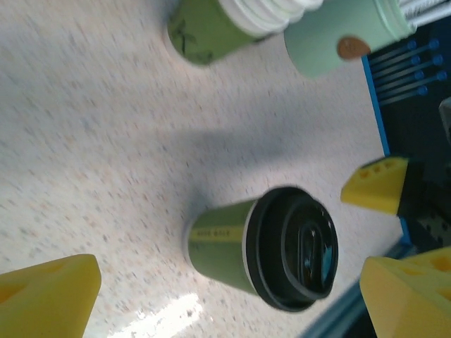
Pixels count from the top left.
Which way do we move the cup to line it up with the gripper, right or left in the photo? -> left
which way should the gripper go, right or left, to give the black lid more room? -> left
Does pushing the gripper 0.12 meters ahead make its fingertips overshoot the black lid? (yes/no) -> yes
